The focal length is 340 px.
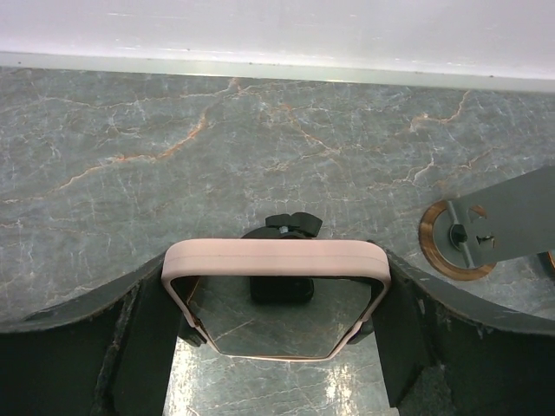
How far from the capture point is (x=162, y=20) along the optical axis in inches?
15.00

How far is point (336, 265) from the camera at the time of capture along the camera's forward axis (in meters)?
0.099

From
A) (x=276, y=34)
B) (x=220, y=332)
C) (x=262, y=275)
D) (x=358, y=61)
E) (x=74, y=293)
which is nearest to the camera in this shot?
(x=262, y=275)

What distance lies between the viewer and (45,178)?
0.369 metres

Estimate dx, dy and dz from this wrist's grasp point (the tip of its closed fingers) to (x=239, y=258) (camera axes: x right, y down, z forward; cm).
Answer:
(-1.1, -0.4, -4.9)

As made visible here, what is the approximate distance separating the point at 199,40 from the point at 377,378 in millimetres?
427

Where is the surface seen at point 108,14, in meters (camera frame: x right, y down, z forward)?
(-0.193, -0.217, 0.373)

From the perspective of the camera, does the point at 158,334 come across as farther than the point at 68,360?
Yes

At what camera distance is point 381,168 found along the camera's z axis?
0.402 metres

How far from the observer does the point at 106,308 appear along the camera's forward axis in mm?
81

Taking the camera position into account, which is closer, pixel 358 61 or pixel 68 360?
pixel 68 360

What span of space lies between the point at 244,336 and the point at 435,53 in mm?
430

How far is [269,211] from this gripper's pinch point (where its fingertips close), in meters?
0.228

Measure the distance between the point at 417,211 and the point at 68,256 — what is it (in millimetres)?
381

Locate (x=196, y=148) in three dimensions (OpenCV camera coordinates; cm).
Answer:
(-9.9, -7.0, 39.2)

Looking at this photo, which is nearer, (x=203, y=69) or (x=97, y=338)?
(x=97, y=338)

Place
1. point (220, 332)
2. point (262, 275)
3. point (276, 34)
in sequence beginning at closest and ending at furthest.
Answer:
point (262, 275), point (220, 332), point (276, 34)

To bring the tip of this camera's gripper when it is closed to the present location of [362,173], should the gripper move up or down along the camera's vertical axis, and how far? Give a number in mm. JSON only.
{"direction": "up", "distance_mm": 60}

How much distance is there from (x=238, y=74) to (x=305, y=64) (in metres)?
0.087

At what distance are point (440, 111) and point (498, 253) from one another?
208 millimetres

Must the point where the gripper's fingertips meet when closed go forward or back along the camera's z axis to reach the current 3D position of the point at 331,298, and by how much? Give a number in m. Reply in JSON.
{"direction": "back", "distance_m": 0.032}

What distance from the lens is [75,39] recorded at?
40.5 centimetres

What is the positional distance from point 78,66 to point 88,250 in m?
0.232

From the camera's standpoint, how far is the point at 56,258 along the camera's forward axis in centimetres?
34.6

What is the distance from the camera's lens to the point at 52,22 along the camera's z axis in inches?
15.13

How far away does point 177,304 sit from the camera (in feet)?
0.400

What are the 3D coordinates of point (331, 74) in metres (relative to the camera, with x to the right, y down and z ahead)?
(0.063, -0.174, 0.435)
